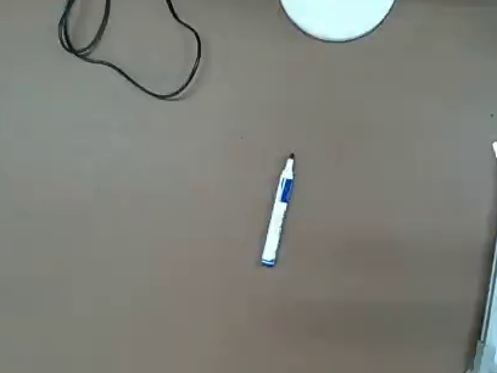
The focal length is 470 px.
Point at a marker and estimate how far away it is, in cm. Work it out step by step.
Position in the image: (278, 209)
Opposite edges: (267, 266), (292, 153)
Apparent size = sqrt((292 - 267)^2 + (266 - 153)^2) = 116 px
Physical size ≈ 13.6 cm
Depth = focal length * physical size / apparent size = 470 * 13.6 / 116 = 55.1 cm
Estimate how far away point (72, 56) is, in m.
0.540
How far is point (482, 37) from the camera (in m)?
0.546
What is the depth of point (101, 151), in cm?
55.4
